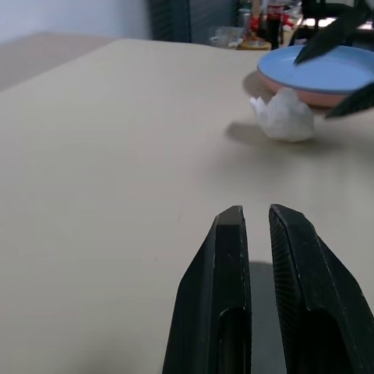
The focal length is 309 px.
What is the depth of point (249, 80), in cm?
44.9
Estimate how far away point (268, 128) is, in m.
0.303
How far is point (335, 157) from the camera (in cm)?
29.4
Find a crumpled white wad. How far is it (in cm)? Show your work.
Position in the image: (288, 114)
Edge pixels: (258, 124), (311, 109)
Size in the image = sqrt((311 - 258)**2 + (124 - 109)**2) = 55 px
Actual size ~ 5.4 cm
Depth = focal length * actual size / size in the image = 309 * 5.4 / 55 = 30.3 cm
